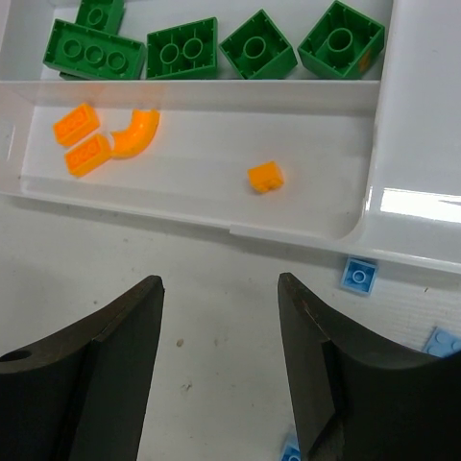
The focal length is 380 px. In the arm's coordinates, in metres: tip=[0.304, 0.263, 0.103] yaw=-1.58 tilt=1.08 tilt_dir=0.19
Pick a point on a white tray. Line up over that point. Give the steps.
White tray: pixel (164, 197)
Spot straight below the gripper: (271, 287)
Error right in the picture ~ -0.069 m
Error up in the picture ~ 0.058 m
Picture right, in the arm's axes = (cos(yaw), sin(yaw)) = (cos(-1.58), sin(-1.58)) = (-0.009, -1.000)
Picture up, in the arm's axes = (-sin(yaw), cos(yaw)) = (1.000, -0.009)
Move = error right * picture right + error up * picture up = -0.069 * (-0.009, -1.000) + 0.058 * (1.000, -0.009) = (0.059, 0.068) m
New position = tip + move = (0.304, 0.263) + (0.059, 0.068) = (0.363, 0.331) m
Distance to move = sqrt(0.059**2 + 0.068**2) = 0.090 m
Lined up to begin with (within 0.02 m)? 0.090 >= 0.02, so no
